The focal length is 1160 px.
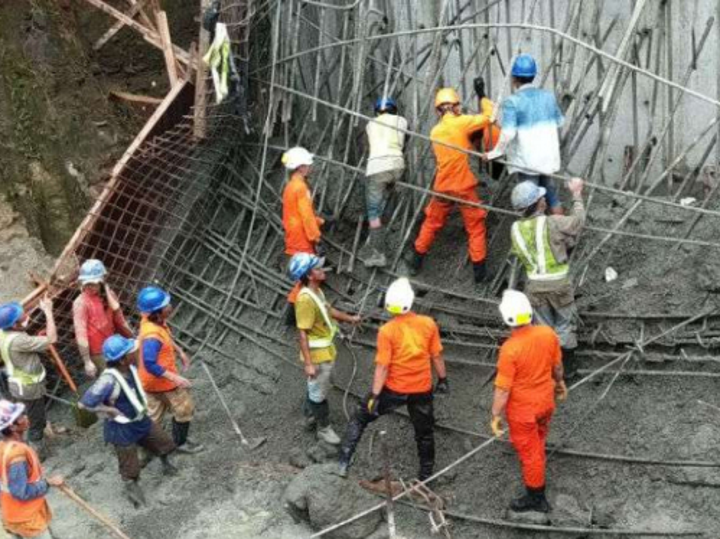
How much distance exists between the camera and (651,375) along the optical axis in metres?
8.90

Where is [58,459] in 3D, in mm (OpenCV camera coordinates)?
(-2583, 1626, 10001)

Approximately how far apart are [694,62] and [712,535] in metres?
3.81

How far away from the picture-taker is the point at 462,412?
9.41 meters

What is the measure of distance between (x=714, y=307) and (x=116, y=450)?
4833mm

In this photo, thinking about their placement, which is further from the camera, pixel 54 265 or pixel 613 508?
pixel 54 265

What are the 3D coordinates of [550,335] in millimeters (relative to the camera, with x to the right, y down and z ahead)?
(1323, 456, 8059)

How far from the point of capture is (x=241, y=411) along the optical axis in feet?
33.6

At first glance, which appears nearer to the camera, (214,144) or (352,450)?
(352,450)

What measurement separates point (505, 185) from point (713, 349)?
95.1 inches

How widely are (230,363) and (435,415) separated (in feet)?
7.53

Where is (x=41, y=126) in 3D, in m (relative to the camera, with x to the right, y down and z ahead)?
(-3.18, -1.43, 11.65)

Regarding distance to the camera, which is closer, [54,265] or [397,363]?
[397,363]

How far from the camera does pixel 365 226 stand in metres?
11.1

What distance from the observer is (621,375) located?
9.03 m

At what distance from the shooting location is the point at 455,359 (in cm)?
978

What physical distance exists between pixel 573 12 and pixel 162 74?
4.83 meters

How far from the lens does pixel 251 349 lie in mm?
10876

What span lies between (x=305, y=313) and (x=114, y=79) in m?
4.57

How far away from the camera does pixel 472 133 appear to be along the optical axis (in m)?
9.71

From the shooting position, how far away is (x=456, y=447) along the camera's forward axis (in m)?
9.17
